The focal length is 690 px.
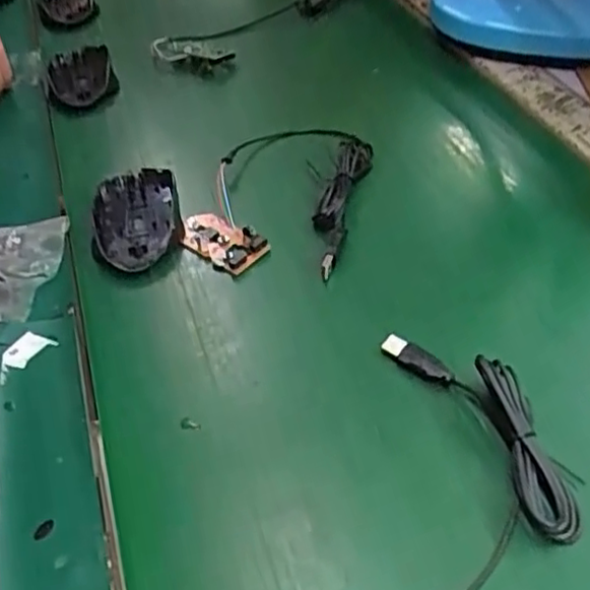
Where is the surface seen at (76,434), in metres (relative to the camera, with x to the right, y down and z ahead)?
(-0.122, 0.077, 0.383)

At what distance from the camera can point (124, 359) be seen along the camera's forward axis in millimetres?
420

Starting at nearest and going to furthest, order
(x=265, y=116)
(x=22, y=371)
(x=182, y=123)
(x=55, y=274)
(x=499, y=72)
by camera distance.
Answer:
(x=22, y=371), (x=55, y=274), (x=499, y=72), (x=182, y=123), (x=265, y=116)

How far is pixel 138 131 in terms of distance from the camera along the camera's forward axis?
27.82 inches

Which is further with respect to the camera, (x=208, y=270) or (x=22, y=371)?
(x=208, y=270)

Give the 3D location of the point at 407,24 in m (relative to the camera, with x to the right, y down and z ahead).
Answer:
(0.125, -0.300, 0.762)

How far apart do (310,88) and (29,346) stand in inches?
20.22

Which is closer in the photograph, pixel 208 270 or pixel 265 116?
pixel 208 270

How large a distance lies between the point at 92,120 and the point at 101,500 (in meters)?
0.427

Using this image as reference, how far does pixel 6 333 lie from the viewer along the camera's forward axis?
1.399 ft

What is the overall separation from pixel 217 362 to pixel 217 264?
0.281 ft

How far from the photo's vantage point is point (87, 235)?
50.8cm

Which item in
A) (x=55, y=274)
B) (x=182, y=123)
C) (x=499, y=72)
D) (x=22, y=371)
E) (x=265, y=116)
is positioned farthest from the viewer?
(x=265, y=116)

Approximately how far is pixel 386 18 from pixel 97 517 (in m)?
0.708

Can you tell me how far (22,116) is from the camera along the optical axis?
2.160ft

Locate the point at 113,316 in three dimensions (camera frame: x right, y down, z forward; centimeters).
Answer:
(-11.7, 1.4, 44.1)

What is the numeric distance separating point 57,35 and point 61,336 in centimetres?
43.2

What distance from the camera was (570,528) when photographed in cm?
32.5

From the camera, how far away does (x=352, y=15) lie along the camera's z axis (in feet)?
2.693

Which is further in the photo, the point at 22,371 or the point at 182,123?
the point at 182,123

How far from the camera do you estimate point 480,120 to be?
2.382ft

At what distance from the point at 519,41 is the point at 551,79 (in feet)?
0.183

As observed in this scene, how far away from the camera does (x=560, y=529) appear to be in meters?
0.324
